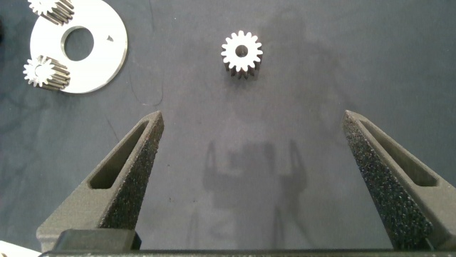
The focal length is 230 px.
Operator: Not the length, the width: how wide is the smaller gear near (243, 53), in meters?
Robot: 0.046 meters
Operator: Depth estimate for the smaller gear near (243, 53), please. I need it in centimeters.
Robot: 29.6 centimeters
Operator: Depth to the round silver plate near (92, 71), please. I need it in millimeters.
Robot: 319 millimeters
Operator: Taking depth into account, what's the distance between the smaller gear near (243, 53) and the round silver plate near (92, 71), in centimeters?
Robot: 20.9 centimeters
